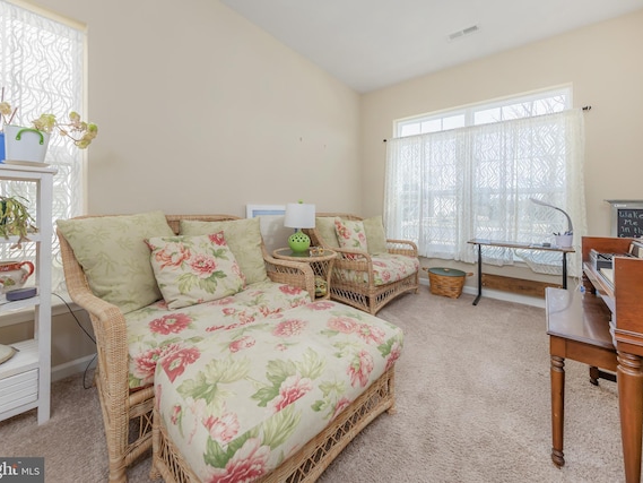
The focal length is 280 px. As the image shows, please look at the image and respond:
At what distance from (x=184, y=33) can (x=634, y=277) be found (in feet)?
9.29

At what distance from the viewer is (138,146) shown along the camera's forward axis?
188 cm

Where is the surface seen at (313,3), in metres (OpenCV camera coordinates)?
(-0.06, -1.95, 2.28)

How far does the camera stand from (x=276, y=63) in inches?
108

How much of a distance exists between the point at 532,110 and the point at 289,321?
3.23 metres

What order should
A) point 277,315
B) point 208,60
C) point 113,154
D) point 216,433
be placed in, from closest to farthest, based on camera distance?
point 216,433, point 277,315, point 113,154, point 208,60

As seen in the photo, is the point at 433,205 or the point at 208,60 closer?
the point at 208,60

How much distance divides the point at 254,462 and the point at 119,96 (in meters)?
2.15

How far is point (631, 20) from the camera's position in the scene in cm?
230

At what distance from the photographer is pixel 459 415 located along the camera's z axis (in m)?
1.29

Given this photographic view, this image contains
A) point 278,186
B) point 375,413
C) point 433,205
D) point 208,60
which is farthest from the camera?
point 433,205

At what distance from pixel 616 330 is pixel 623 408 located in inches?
9.8

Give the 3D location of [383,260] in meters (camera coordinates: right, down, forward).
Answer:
(0.63, 0.20, 2.79)

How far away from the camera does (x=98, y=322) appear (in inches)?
41.6

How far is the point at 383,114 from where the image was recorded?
3775 mm

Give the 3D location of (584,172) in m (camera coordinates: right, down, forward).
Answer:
(2.48, -0.65, 2.55)

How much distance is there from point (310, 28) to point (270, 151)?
1.17 m

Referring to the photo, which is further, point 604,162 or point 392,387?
point 604,162

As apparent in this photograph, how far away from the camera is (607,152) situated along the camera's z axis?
245 cm

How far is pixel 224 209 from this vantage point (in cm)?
239

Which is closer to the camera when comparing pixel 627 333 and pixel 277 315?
pixel 627 333

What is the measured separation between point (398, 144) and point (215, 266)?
115 inches

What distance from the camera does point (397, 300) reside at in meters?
2.98
